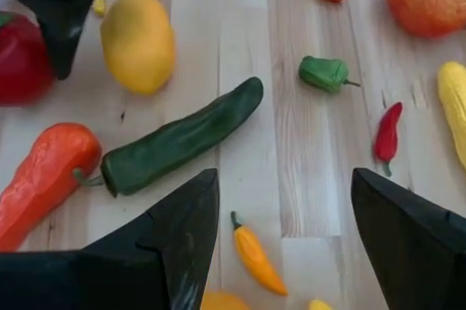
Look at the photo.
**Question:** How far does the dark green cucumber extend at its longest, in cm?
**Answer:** 12.1 centimeters

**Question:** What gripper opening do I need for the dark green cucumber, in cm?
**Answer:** 3.0 centimeters

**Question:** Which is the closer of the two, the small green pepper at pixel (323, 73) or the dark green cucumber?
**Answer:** the dark green cucumber

